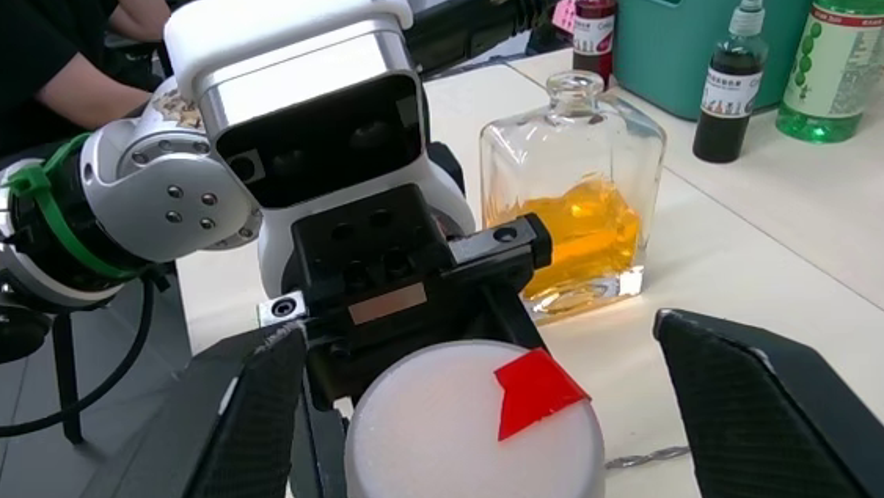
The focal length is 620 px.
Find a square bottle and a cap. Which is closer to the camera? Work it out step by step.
Square bottle: at (577, 217), depth ≈ 34.6 cm
Cap: at (474, 450), depth ≈ 8.2 cm
Depths: 8.2 < 34.6
Closer: cap
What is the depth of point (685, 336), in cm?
9.5
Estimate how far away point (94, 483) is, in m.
0.06
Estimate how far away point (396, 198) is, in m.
0.14
